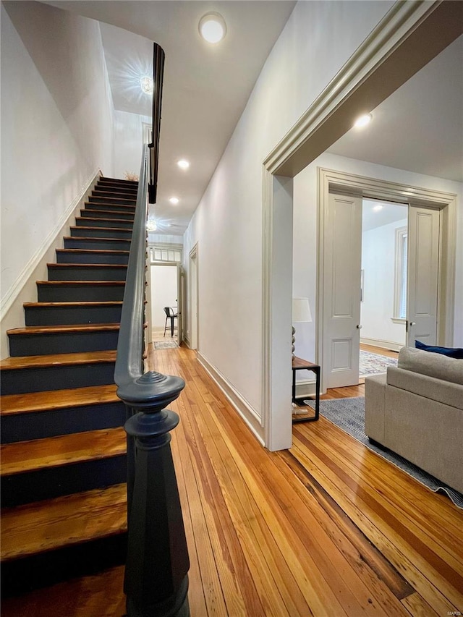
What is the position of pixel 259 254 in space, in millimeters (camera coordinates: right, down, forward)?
(236, -453, 2086)

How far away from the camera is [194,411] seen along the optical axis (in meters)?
2.63

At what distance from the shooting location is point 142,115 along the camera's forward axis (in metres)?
6.29

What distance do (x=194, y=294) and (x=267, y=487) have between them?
13.9ft

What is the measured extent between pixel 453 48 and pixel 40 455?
3.58m

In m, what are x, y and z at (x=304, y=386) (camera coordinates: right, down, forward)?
(0.88, 0.93, 2.95)

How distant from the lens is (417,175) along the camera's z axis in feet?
11.1

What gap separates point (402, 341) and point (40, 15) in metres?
7.15

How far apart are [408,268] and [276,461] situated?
330 cm

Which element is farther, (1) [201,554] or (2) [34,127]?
(2) [34,127]

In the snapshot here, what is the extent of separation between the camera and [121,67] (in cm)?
495

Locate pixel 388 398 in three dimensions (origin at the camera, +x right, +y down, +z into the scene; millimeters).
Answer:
(1178, 680, 1854)

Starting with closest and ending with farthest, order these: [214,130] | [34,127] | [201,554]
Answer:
[201,554]
[34,127]
[214,130]

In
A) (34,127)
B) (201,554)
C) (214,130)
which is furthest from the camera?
(214,130)

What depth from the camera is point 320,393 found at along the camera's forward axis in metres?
3.09

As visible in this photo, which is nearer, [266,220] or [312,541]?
[312,541]

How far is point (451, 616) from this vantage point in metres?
0.93

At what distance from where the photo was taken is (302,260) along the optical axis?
293 centimetres

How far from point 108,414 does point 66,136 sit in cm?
308

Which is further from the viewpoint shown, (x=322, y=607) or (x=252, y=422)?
(x=252, y=422)

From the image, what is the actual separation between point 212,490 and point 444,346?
3.94 metres

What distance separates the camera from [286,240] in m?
1.86

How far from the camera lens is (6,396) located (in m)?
1.41
